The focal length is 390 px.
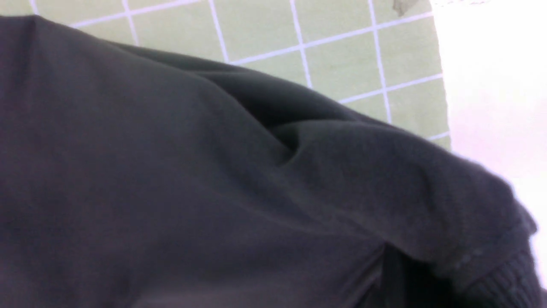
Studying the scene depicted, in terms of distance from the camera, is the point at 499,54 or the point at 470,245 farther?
the point at 499,54

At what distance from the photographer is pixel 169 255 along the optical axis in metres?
0.17

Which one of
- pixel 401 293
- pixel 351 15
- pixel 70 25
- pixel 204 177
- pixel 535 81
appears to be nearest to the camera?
pixel 401 293

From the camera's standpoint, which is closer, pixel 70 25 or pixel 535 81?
pixel 70 25

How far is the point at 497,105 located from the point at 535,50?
4.6 centimetres

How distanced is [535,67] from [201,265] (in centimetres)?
26.0

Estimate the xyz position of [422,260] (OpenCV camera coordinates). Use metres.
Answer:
(0.035, 0.025, 0.096)

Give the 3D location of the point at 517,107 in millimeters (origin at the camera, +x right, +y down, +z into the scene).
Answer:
(166, -38, 274)

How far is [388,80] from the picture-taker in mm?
254

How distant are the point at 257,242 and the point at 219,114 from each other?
0.06m

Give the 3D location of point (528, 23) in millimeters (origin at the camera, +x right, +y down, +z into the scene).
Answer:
(169, -94, 265)

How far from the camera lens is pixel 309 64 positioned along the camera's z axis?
0.800ft

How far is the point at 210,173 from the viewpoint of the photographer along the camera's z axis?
15.9cm

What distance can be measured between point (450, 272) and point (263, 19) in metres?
0.19

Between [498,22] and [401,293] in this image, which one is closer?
[401,293]

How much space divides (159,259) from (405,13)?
206 mm

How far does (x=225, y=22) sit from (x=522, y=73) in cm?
20.6

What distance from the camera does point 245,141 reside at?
0.491 ft

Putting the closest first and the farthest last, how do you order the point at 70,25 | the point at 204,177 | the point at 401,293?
1. the point at 401,293
2. the point at 204,177
3. the point at 70,25

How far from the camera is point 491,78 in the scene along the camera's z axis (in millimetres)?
267

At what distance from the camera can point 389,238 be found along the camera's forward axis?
108mm

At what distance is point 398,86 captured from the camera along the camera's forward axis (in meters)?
0.26

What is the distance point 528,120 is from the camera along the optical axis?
277 mm
